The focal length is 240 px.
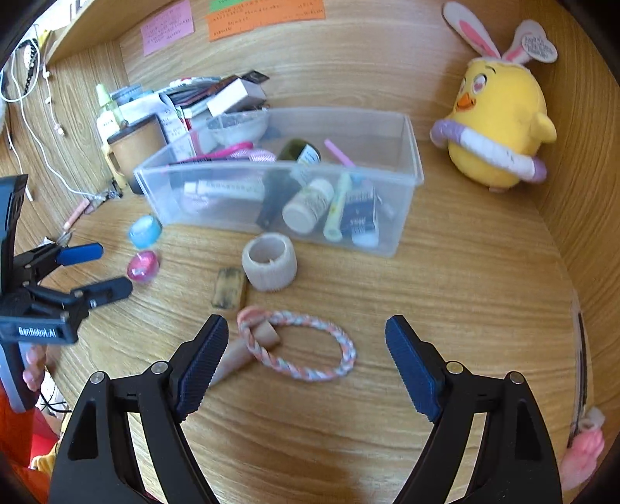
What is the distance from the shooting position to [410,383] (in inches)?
3.02

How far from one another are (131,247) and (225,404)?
0.216 meters

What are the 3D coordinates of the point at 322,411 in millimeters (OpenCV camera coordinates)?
(10, 85, 113)

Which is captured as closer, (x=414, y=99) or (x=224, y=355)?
(x=224, y=355)

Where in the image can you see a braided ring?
(298,349)

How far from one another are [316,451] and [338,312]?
9.0 cm

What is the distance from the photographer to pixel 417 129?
1.068 ft

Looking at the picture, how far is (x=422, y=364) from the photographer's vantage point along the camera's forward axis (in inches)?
2.78

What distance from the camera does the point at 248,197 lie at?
17.9 centimetres

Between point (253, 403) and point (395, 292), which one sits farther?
point (395, 292)

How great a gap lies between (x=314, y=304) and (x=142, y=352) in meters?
0.138

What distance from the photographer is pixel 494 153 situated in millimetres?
162

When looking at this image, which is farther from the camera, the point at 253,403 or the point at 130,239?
the point at 130,239

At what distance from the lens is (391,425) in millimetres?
101

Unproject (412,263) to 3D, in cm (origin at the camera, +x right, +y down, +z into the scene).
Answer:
(8.3, 0.5, 17.5)

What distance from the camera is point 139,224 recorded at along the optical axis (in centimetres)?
23.1

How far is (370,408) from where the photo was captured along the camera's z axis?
0.110 metres

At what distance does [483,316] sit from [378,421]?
10.5 cm
